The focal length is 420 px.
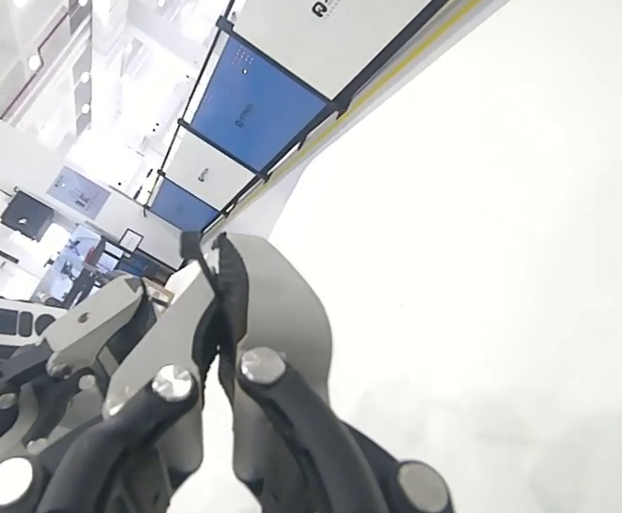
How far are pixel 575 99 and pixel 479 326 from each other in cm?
14.1

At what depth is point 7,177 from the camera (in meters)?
2.904

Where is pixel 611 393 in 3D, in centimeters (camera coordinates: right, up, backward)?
(10.2, -4.8, -16.3)

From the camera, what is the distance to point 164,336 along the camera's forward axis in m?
0.097

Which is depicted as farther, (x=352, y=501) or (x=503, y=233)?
(x=503, y=233)

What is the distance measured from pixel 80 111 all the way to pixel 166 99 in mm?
1077

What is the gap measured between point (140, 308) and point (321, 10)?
202.1 centimetres

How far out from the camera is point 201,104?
254.6 centimetres

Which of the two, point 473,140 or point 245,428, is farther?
point 473,140

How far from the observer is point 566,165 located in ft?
0.779

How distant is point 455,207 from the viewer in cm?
29.8

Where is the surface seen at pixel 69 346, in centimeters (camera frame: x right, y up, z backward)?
(-11.6, -4.3, -18.4)

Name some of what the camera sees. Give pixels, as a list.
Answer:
- thin black strip (191, 242)

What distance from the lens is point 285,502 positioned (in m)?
0.080

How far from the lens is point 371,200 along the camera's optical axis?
414 mm

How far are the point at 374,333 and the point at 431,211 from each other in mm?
99

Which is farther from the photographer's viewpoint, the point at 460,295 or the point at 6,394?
the point at 460,295

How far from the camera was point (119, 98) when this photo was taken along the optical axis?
4968 mm
